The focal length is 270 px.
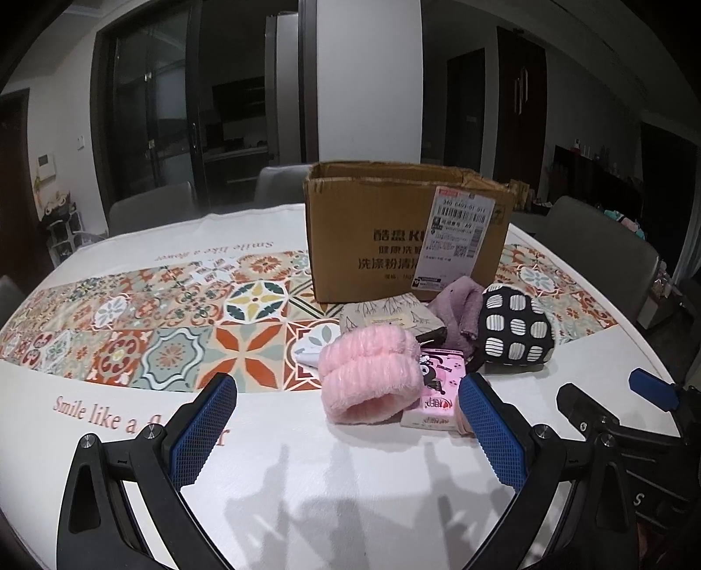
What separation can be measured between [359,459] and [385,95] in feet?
5.14

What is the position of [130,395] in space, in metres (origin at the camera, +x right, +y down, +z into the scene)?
(-0.227, 0.102, 0.200)

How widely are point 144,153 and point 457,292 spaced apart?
77.35 inches

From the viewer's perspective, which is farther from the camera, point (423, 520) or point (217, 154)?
point (217, 154)

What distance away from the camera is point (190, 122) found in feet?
3.76

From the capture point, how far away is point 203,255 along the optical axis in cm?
45.9

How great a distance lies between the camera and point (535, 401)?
198 millimetres

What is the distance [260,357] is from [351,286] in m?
0.13

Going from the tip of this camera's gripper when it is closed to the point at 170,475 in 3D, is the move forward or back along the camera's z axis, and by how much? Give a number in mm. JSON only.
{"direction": "back", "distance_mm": 79}

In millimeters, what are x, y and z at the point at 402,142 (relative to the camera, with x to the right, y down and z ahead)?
(314, -876, 1316)

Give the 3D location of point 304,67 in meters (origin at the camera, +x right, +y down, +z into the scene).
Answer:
(-0.227, -1.218, 1.023)

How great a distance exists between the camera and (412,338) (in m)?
0.18

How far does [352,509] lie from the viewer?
0.462 ft

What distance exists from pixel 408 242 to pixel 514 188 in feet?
8.16

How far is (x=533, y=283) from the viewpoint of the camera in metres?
0.37

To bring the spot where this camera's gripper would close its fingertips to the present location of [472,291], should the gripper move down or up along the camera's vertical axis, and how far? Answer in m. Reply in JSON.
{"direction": "up", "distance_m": 0.041}

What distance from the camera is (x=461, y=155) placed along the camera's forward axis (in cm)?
275.5

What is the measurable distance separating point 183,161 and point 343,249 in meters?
3.07

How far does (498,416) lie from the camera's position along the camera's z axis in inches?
2.90

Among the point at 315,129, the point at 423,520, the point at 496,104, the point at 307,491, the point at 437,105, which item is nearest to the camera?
the point at 423,520

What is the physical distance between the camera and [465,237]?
0.903ft

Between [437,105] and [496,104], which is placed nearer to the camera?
[496,104]

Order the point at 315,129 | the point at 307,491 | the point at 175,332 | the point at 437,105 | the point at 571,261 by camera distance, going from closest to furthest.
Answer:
the point at 307,491
the point at 175,332
the point at 571,261
the point at 315,129
the point at 437,105

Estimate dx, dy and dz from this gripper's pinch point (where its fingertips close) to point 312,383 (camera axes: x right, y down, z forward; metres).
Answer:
(-0.031, 0.042, 0.102)

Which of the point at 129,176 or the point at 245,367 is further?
the point at 129,176

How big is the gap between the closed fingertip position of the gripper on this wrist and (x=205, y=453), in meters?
0.08
